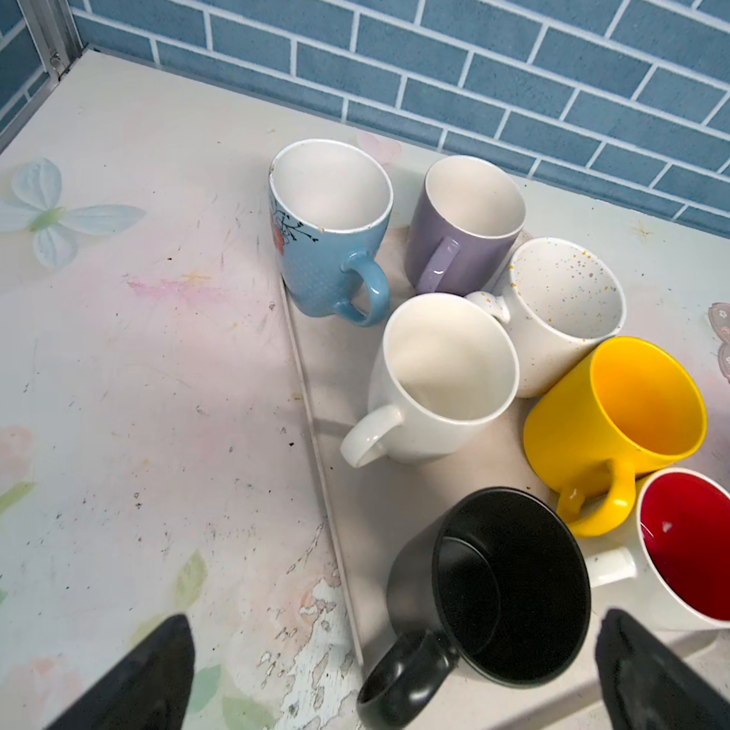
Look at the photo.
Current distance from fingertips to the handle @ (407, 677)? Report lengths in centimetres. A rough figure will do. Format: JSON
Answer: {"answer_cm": 13}
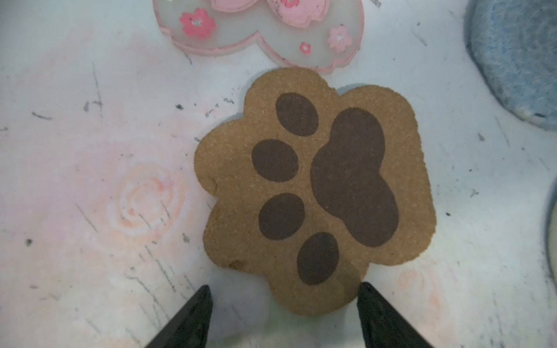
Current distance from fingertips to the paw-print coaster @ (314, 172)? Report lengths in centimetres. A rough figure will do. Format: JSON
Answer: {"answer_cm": 6}
